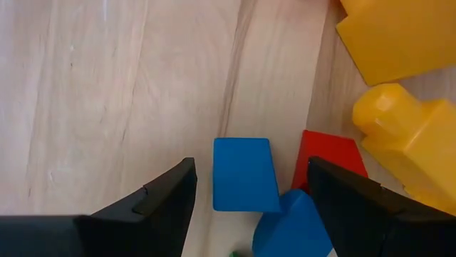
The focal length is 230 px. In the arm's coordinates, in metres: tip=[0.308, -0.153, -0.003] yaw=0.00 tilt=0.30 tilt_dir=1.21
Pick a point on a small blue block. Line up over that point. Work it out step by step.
Small blue block: at (242, 173)
Going straight down, the gripper lands at: (251, 171)
Offset right in the picture ≈ -0.006 m
Offset up in the picture ≈ 0.002 m
Picture right, in the arm's axes = (cos(yaw), sin(yaw)) = (cos(0.00), sin(0.00)) = (1.000, 0.000)
Picture up, in the arm's axes = (-sin(yaw), cos(yaw)) = (0.000, 1.000)
Move = offset right × picture right + offset up × picture up = -0.006 × (1.000, 0.000) + 0.002 × (0.000, 1.000) = (-0.006, 0.002) m
Target = tip + move = (0.308, -0.153) + (-0.006, 0.002) = (0.302, -0.151) m
Distance to move = √((-0.006)² + 0.002²) = 0.006 m
Lined up already (within 0.02 m)? 0.006 < 0.02, so yes
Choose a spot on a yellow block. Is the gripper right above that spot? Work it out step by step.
Yellow block: at (399, 32)
Going straight down, the gripper lands at: (251, 171)
Offset right in the picture ≈ 0.060 m
Offset up in the picture ≈ 0.061 m
Picture right, in the arm's axes = (cos(yaw), sin(yaw)) = (cos(0.00), sin(0.00)) = (1.000, 0.000)
Picture up, in the arm's axes = (-sin(yaw), cos(yaw)) = (0.000, 1.000)
Move = offset right × picture right + offset up × picture up = 0.060 × (1.000, 0.000) + 0.061 × (0.000, 1.000) = (0.060, 0.061) m
Target = tip + move = (0.308, -0.153) + (0.060, 0.061) = (0.368, -0.092) m
Distance to move = √(0.060² + 0.061²) = 0.086 m
Lined up (within 0.02 m)? 0.086 ≥ 0.02, so no
